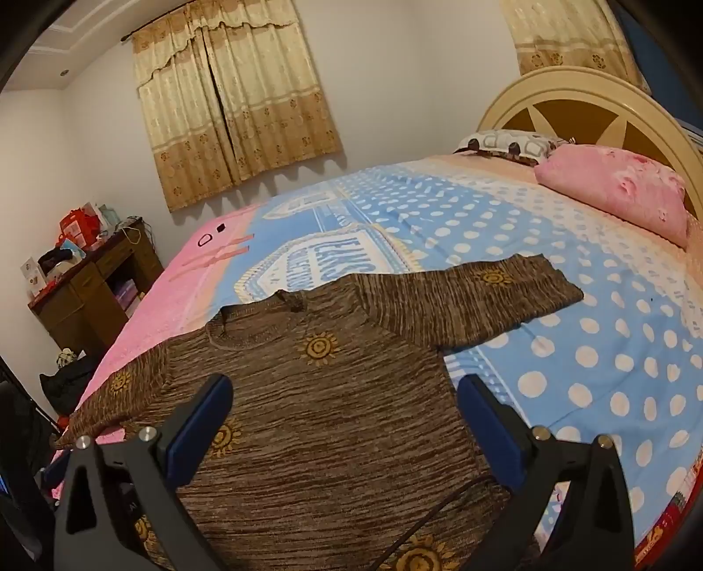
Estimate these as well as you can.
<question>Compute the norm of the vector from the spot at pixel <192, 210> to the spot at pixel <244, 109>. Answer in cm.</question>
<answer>96.1 cm</answer>
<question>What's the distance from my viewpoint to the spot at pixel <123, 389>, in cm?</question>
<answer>31.3 cm</answer>
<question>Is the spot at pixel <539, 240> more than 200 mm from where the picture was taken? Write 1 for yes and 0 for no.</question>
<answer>1</answer>
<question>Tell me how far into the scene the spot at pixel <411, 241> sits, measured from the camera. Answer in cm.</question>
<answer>50.2 cm</answer>
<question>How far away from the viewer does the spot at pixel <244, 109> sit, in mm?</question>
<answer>1581 mm</answer>
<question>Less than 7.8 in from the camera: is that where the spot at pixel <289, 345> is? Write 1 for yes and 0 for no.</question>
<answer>0</answer>
